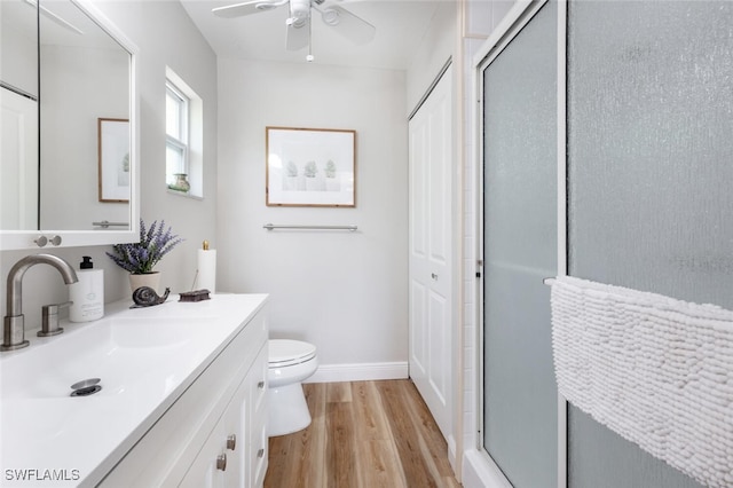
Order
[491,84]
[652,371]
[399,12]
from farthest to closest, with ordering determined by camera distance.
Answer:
[399,12]
[491,84]
[652,371]

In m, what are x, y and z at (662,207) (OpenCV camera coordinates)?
(0.57, -0.07, 0.61)

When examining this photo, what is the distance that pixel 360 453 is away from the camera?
1660mm

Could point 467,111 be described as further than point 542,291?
Yes

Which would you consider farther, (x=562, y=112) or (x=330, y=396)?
(x=330, y=396)

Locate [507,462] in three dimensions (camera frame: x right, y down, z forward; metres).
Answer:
(0.54, 0.83, 1.20)

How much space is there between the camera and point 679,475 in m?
0.57

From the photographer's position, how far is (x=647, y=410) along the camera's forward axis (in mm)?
563

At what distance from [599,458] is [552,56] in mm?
1074

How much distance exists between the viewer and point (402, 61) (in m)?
2.35

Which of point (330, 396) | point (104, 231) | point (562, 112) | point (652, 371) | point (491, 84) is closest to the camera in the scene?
point (652, 371)

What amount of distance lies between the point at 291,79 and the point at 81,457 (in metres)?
2.50

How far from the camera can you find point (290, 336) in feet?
7.86

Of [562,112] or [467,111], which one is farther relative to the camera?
[467,111]

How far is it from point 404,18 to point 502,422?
217cm

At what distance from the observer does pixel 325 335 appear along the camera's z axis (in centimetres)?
244

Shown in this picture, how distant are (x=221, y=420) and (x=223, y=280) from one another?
164 cm

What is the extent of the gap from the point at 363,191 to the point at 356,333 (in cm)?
111

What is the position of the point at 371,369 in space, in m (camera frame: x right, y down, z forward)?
(0.04, 0.98, 2.47)

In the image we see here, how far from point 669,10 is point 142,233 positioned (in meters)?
1.72

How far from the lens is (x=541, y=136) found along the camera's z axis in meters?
1.01

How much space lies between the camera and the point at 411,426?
1884 mm

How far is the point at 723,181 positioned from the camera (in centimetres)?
52
